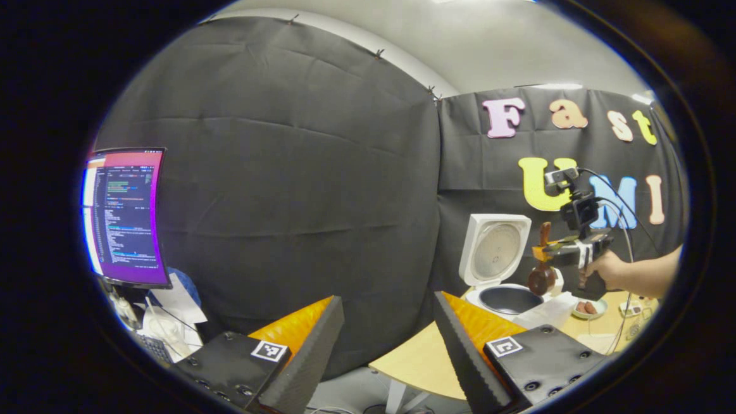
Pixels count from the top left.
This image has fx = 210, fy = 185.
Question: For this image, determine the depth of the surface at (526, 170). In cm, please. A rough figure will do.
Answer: 88

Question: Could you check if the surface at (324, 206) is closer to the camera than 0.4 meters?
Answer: No

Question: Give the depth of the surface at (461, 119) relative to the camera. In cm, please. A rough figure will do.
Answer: 126

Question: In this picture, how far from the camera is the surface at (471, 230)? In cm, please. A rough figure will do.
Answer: 54

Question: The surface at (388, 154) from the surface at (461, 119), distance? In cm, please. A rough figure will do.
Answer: 78

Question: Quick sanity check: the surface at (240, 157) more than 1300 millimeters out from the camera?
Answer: No

